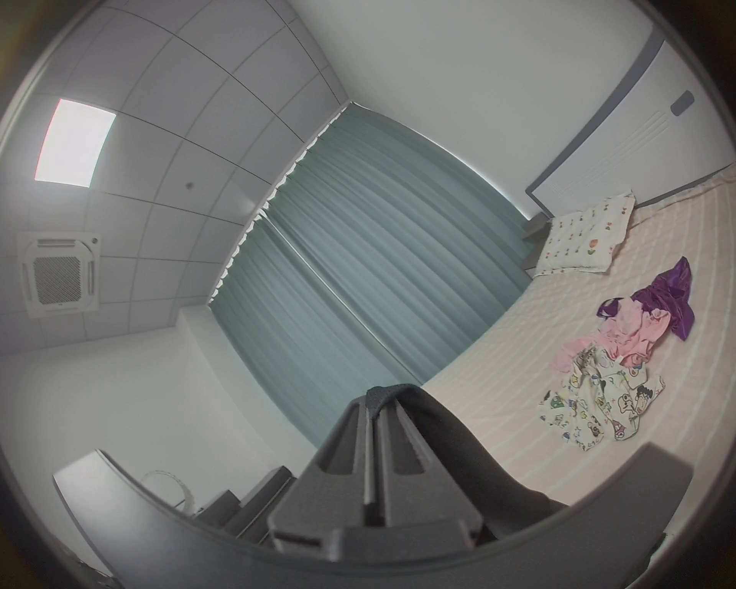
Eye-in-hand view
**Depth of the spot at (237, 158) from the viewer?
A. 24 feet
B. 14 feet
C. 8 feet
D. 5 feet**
D. 5 feet

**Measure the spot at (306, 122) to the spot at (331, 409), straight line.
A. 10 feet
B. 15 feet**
A. 10 feet

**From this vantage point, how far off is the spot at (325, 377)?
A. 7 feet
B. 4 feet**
A. 7 feet

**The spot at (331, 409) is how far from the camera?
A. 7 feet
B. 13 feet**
A. 7 feet

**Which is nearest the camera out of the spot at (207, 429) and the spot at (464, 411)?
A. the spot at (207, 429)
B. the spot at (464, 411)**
B. the spot at (464, 411)

